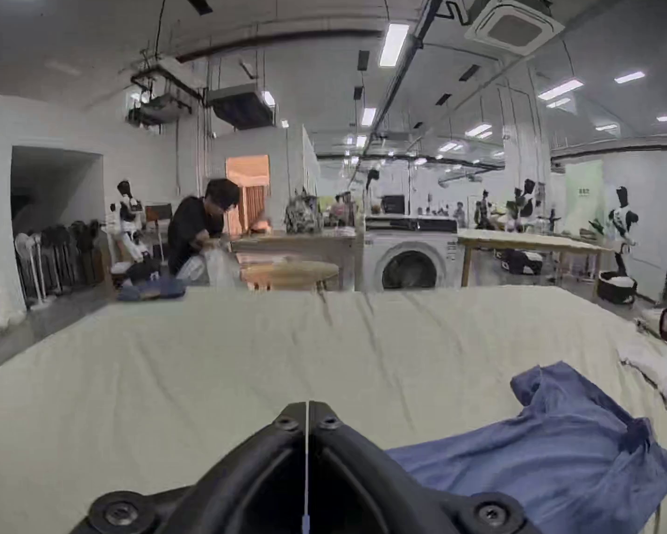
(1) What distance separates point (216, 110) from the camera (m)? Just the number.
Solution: 4.73
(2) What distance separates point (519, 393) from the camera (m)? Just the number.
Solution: 0.38
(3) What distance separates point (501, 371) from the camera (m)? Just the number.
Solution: 0.47
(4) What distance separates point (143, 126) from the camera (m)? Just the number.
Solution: 4.61
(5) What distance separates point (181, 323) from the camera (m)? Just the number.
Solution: 0.66
